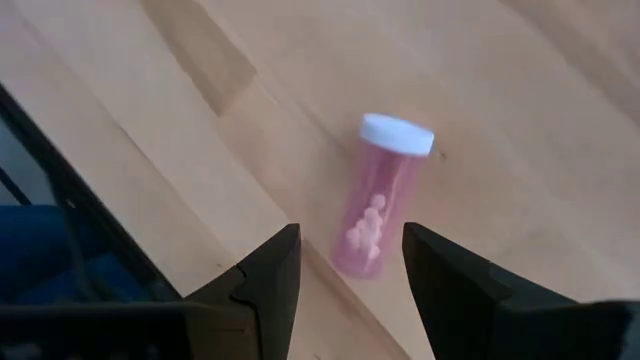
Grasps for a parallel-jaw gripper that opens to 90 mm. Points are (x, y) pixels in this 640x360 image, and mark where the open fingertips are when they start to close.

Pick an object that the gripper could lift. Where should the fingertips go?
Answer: [[384, 171], [408, 92]]

